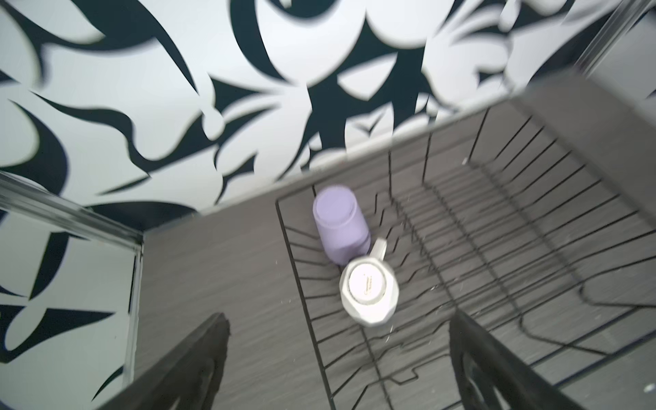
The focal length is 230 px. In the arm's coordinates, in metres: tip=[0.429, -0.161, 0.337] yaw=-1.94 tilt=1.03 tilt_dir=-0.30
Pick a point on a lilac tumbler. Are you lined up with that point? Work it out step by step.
Lilac tumbler: at (340, 221)
Where the gripper would land if lowered vertically: (360, 343)
Gap right in the picture ~ -0.011 m
Gap up in the picture ~ 0.120 m
Picture right, in the arm's axes = (cos(yaw), sin(yaw)) = (cos(-1.94), sin(-1.94)) = (-0.361, -0.933)
Picture up, in the arm's axes = (-sin(yaw), cos(yaw)) = (0.933, -0.361)
Move = gap right * picture right + gap up * picture up = -0.011 * (-0.361, -0.933) + 0.120 * (0.933, -0.361) = (0.116, -0.033) m
Goal = tip + move = (0.429, -0.161) + (0.116, -0.033) = (0.545, -0.194) m
Distance to move = sqrt(0.116**2 + (-0.033)**2) = 0.121 m
Lined up (within 0.02 m)? 0.121 >= 0.02, so no
